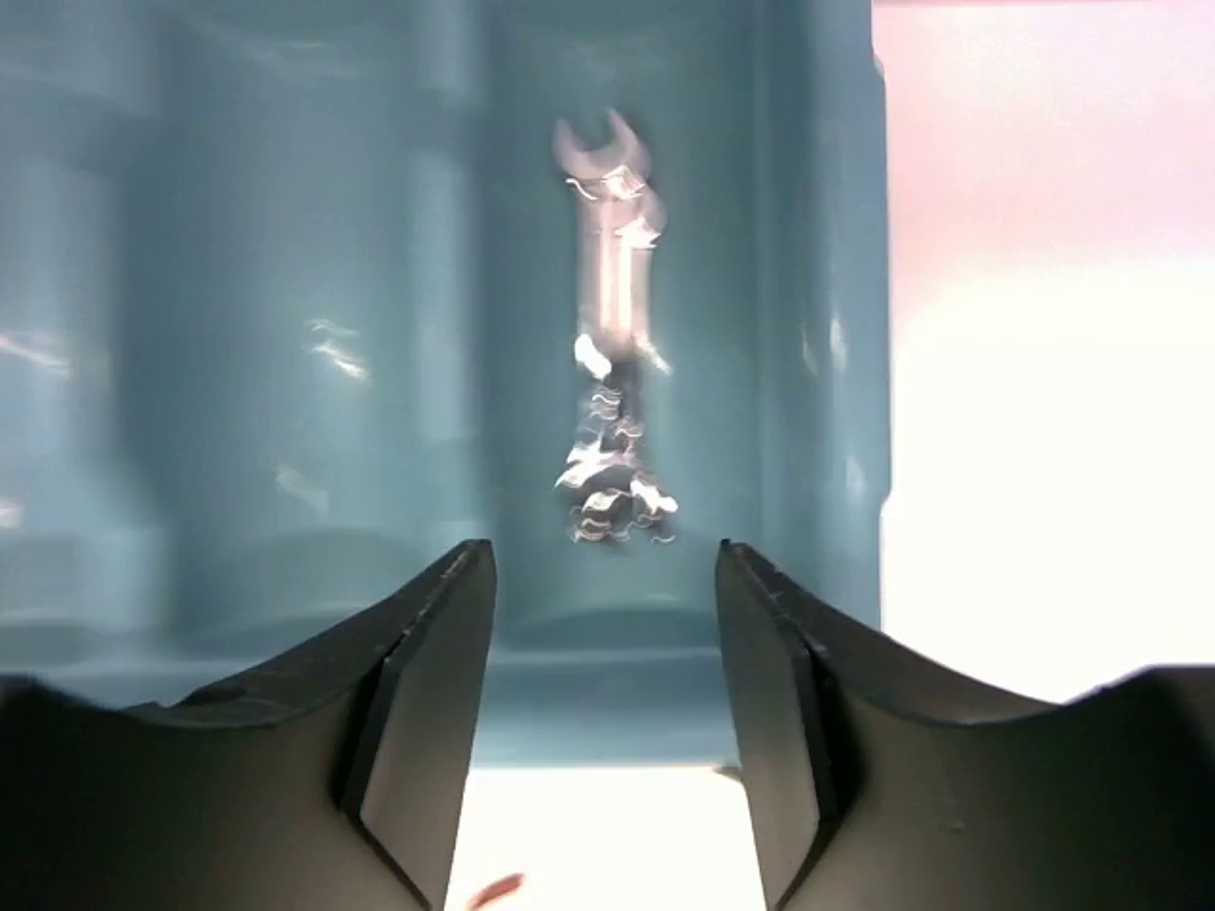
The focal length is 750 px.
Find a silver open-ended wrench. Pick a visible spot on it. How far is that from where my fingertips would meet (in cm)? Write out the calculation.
Where the fingertips would meet: pixel (601, 557), depth ≈ 14.9 cm
Silver open-ended wrench: pixel (621, 219), depth ≈ 31.2 cm
Ahead = object depth - fingertip depth = 31.2 - 14.9 = 16.3 cm
Right of the fingertips ≈ 0.9 cm
Down from the fingertips ≈ -11.8 cm
Total distance = √(ahead² + right² + down²) = √(16.3² + 0.9² + (-11.8)²) = 20.1 cm
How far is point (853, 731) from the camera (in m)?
0.066
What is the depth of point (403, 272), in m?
0.306
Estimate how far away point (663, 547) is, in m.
0.316
